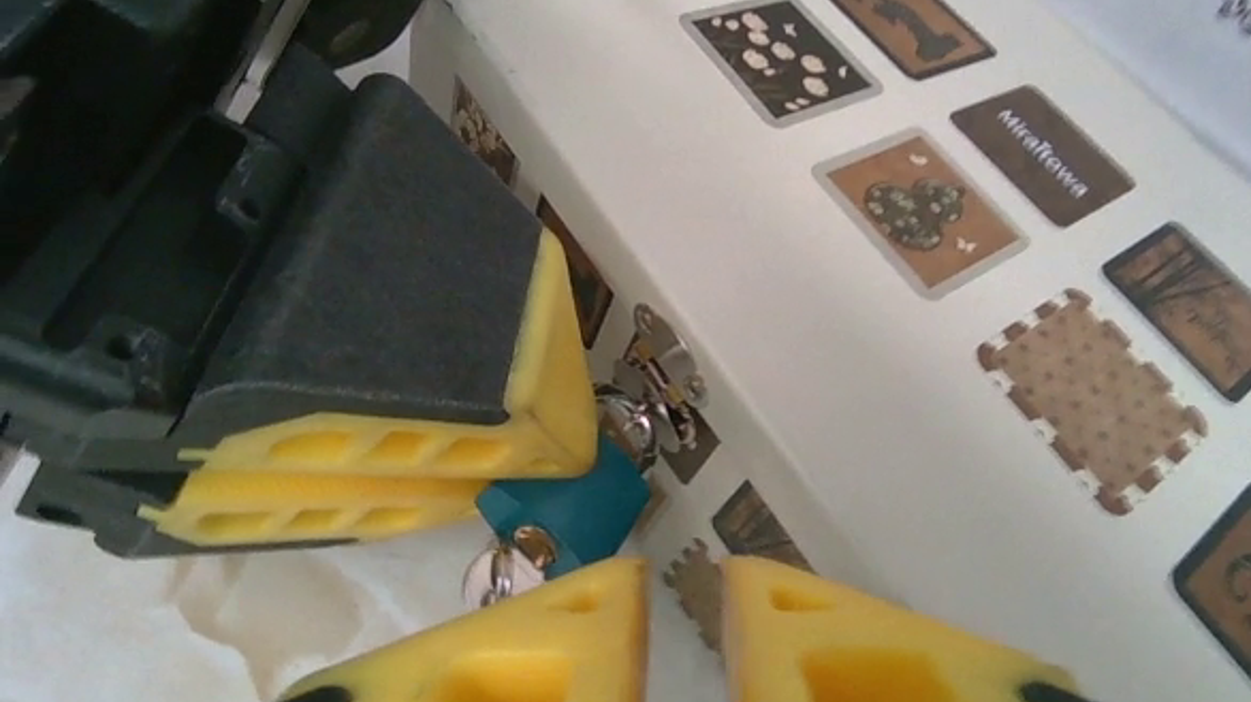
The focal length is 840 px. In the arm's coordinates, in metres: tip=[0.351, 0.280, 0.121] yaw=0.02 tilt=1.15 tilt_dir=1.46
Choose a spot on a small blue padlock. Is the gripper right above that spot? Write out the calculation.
Small blue padlock: pixel (586, 513)
Going straight down, the gripper lands at: (636, 657)
Error right in the picture ~ -0.005 m
Error up in the picture ~ 0.028 m
Picture right, in the arm's axes = (cos(yaw), sin(yaw)) = (cos(0.02), sin(0.02)) = (1.000, 0.020)
Picture up, in the arm's axes = (-sin(yaw), cos(yaw)) = (-0.020, 1.000)
Move = error right * picture right + error up * picture up = -0.005 * (1.000, 0.020) + 0.028 * (-0.020, 1.000) = (-0.006, 0.028) m
New position = tip + move = (0.351, 0.280) + (-0.006, 0.028) = (0.345, 0.308) m
Distance to move = sqrt((-0.006)**2 + 0.028**2) = 0.029 m
Lined up (within 0.02 m)? 0.029 >= 0.02, so no
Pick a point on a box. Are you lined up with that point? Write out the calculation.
Box: pixel (1008, 338)
Going straight down, the gripper lands at: (636, 657)
Error right in the picture ~ 0.073 m
Error up in the picture ~ 0.065 m
Picture right, in the arm's axes = (cos(yaw), sin(yaw)) = (cos(0.02), sin(0.02)) = (1.000, 0.020)
Picture up, in the arm's axes = (-sin(yaw), cos(yaw)) = (-0.020, 1.000)
Move = error right * picture right + error up * picture up = 0.073 * (1.000, 0.020) + 0.065 * (-0.020, 1.000) = (0.072, 0.066) m
New position = tip + move = (0.351, 0.280) + (0.072, 0.066) = (0.423, 0.346) m
Distance to move = sqrt(0.072**2 + 0.066**2) = 0.098 m
Lined up (within 0.02 m)? 0.098 >= 0.02, so no
